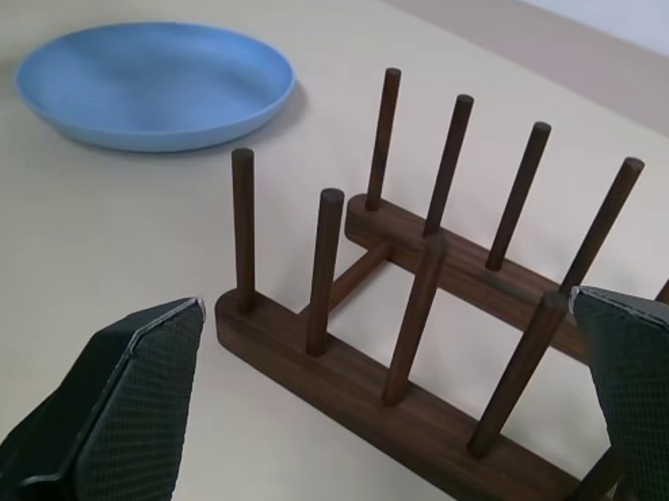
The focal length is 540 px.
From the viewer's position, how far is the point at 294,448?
0.198 metres

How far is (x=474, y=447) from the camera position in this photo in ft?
0.606

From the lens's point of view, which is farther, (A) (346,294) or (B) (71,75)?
(B) (71,75)

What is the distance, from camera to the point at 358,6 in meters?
0.608

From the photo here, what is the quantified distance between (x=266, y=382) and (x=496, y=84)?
1.228 feet

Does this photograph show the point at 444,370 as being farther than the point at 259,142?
No

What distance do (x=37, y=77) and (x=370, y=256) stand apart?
0.270 m

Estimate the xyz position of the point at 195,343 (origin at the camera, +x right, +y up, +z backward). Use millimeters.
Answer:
(-26, -17, -99)

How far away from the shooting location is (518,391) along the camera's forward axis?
16.2 cm

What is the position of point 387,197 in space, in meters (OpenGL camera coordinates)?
(0.033, 0.033, -0.330)

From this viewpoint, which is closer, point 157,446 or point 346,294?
point 157,446

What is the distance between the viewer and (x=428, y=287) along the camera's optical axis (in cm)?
16.6

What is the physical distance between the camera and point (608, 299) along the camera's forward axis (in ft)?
0.300

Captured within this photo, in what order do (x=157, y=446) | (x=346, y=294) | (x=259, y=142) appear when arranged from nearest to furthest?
(x=157, y=446), (x=346, y=294), (x=259, y=142)

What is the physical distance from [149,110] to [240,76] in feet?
0.271

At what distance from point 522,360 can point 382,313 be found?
0.358 ft

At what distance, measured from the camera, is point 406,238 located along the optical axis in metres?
0.282

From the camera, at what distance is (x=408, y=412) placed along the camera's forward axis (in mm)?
200

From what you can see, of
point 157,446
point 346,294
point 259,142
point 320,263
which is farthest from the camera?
point 259,142

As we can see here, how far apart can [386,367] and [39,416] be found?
6.52 inches

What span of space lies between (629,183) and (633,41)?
1.756 ft

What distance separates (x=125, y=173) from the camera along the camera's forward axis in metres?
0.322

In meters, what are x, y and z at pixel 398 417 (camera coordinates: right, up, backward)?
(0.024, -0.063, -0.198)
